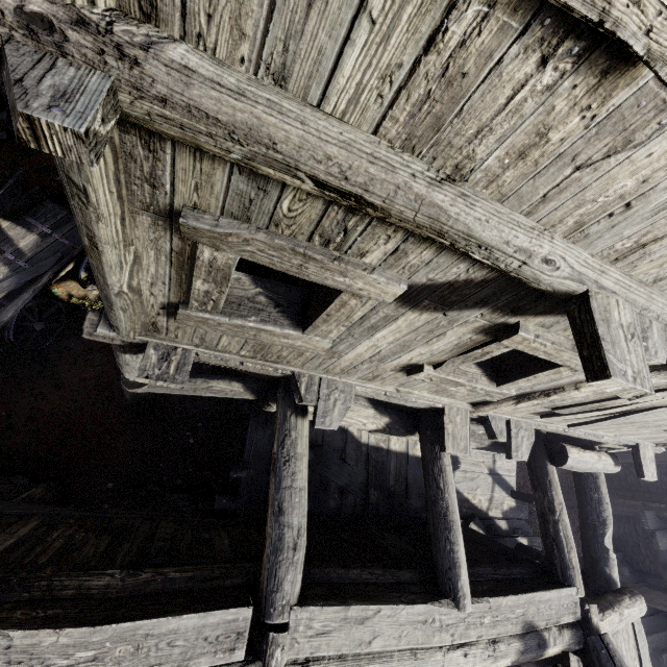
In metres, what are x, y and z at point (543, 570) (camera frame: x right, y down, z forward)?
(3.25, 3.67, 5.16)

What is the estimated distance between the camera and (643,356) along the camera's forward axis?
6.30ft

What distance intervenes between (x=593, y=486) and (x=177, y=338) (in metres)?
8.20

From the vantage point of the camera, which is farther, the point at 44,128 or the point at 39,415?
the point at 39,415

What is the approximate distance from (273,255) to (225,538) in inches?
178

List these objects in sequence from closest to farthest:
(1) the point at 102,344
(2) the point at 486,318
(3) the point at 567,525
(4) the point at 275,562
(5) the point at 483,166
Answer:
(5) the point at 483,166, (2) the point at 486,318, (4) the point at 275,562, (3) the point at 567,525, (1) the point at 102,344

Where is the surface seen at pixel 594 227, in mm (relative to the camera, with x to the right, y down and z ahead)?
(1297, -526, 1657)

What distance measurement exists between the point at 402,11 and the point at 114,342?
3.53 m

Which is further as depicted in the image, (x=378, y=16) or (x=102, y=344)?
(x=102, y=344)

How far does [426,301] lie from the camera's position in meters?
2.41

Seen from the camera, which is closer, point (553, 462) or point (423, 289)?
point (423, 289)

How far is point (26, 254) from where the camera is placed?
277 inches

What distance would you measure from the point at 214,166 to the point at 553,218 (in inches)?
63.7

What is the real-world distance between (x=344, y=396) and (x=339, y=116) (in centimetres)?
321

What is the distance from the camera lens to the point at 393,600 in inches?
142

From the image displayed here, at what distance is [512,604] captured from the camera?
4184 mm

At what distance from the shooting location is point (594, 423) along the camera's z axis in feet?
15.2

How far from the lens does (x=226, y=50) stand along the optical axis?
3.60ft

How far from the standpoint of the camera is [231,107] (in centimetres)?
114

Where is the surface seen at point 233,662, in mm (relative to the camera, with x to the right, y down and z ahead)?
(-857, 2831, 2871)

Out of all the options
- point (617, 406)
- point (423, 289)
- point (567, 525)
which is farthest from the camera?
point (567, 525)

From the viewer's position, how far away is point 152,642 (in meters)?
2.66

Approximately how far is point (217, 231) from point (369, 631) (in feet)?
13.1
